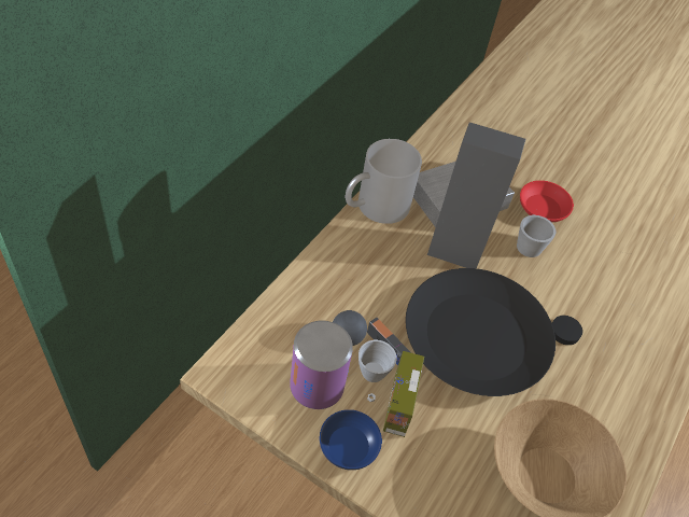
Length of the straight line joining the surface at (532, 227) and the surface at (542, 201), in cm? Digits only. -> 9
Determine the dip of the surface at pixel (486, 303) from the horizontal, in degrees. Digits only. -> 1
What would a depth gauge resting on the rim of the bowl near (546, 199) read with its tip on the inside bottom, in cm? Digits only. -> 2
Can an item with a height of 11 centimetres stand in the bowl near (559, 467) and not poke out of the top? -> No
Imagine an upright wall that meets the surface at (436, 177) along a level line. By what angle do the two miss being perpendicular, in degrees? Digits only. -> 0
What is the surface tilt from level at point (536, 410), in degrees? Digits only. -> 51
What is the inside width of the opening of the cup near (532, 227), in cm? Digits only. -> 5
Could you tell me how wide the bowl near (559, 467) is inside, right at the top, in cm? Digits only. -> 16
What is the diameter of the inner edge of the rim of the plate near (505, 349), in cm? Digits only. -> 21
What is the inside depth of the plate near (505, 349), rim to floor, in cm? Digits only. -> 2
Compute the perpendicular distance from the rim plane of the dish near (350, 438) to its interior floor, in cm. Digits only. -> 2
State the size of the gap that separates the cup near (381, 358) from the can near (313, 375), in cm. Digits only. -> 2
